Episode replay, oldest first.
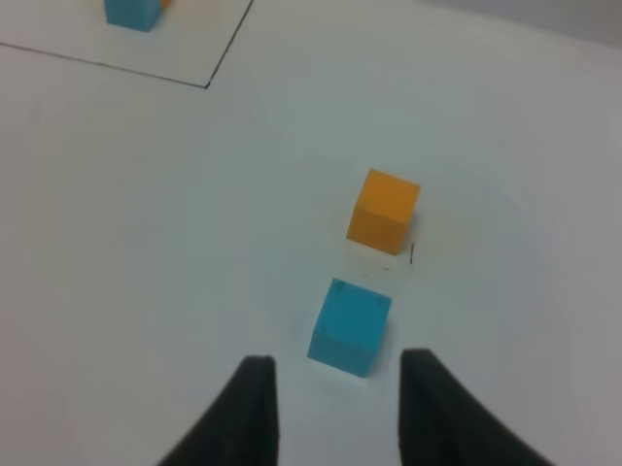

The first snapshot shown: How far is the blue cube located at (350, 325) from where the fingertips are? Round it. 24 centimetres
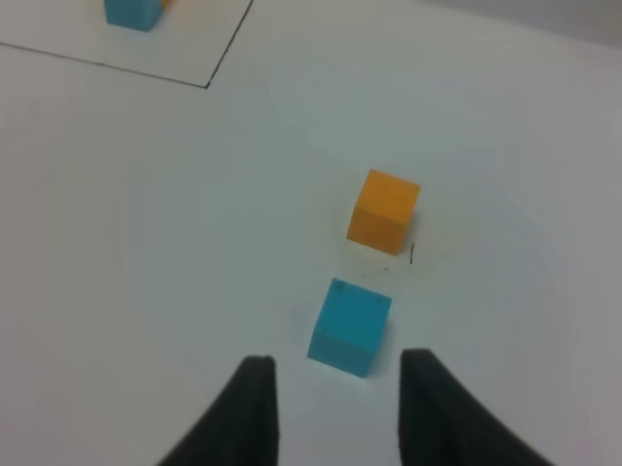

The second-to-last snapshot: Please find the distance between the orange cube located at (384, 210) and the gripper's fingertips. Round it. 31 centimetres
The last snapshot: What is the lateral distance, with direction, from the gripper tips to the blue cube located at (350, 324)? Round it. right: 3 centimetres
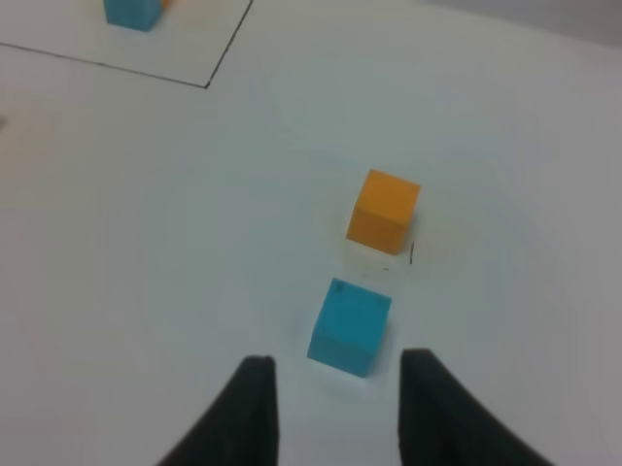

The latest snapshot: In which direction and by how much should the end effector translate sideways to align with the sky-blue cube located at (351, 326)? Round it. right: 3 centimetres
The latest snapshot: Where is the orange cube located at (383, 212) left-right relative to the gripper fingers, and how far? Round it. right: 6 centimetres
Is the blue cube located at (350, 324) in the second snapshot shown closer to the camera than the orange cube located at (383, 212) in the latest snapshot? yes
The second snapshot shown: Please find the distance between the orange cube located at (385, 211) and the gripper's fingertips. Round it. 31 centimetres
